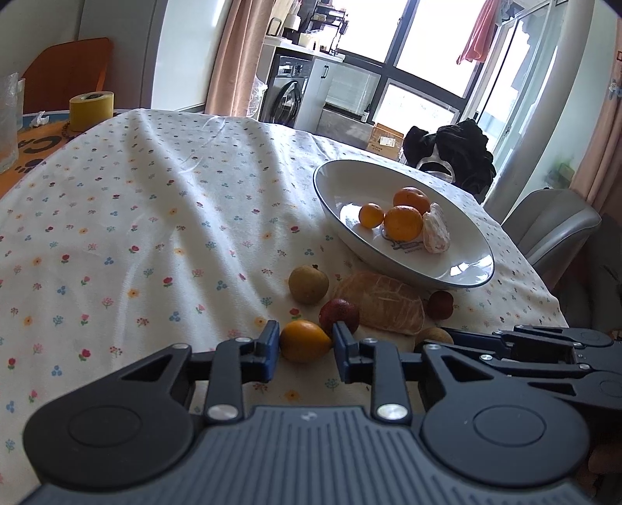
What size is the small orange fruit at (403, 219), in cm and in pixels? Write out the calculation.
Physical size ≈ 3.5 cm
Edges: (403, 205), (403, 241)
Size in pixels = 241 − 205 = 36 px
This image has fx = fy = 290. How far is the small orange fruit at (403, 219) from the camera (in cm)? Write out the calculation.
Distance from the camera = focal length × physical size / size in pixels = 290 × 3.5 / 36 = 28.2 cm
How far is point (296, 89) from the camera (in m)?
1.748
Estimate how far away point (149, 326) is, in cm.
14.8
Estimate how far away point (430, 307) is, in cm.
21.9
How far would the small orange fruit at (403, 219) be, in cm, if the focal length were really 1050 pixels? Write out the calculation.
Distance from the camera = focal length × physical size / size in pixels = 1050 × 3.5 / 36 = 102.1 cm
